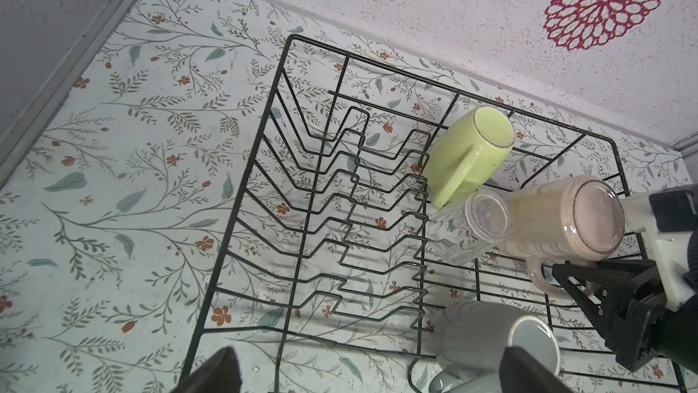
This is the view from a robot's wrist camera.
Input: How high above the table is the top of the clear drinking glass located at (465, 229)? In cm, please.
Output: 9.5
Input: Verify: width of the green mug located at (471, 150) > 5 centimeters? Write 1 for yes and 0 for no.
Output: 1
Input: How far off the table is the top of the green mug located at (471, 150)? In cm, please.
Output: 13.0
